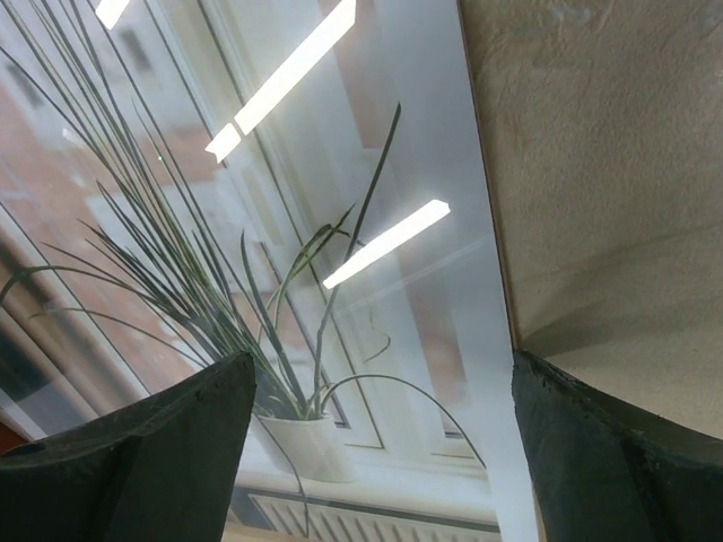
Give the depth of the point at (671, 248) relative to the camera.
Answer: Approximately 0.107 meters
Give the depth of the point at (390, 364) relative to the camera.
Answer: Approximately 0.162 meters
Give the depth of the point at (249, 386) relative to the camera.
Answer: Approximately 0.143 meters
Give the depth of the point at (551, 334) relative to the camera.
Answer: Approximately 0.133 meters
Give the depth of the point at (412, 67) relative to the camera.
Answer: Approximately 0.103 meters
